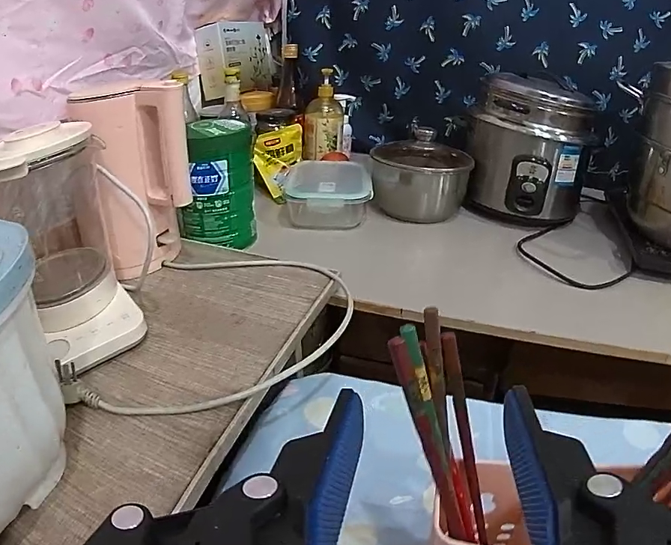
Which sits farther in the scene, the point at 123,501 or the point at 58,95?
the point at 58,95

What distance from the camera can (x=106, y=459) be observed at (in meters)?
0.332

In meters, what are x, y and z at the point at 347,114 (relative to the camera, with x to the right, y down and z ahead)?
(0.021, -0.400, 1.130)

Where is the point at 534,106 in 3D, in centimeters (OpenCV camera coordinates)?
(32.6, -28.6, 69.1)

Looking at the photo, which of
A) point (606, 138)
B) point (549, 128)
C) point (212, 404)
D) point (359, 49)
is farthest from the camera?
point (359, 49)

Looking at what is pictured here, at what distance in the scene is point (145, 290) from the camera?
556mm

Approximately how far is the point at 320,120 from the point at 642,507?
944 mm

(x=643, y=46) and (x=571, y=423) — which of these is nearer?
(x=571, y=423)

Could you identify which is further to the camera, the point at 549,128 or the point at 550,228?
the point at 550,228

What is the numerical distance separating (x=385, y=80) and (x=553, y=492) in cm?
110.4

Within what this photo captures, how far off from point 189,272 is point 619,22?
38.12 inches

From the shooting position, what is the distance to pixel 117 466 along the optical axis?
32.7 cm

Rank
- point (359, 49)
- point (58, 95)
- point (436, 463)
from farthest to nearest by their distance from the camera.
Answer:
point (359, 49) → point (58, 95) → point (436, 463)

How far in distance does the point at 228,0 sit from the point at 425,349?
93.2 centimetres

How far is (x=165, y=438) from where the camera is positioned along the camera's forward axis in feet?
1.173

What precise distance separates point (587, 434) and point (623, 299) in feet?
0.894

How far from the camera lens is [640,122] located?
642mm

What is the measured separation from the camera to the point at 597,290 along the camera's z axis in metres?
0.607

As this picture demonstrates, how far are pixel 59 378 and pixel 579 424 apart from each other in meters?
0.529

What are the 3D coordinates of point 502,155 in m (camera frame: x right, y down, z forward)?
(0.285, -0.206, 0.744)

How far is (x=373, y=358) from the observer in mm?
643

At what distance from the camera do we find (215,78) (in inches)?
35.45

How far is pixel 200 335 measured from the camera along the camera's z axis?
47.9cm
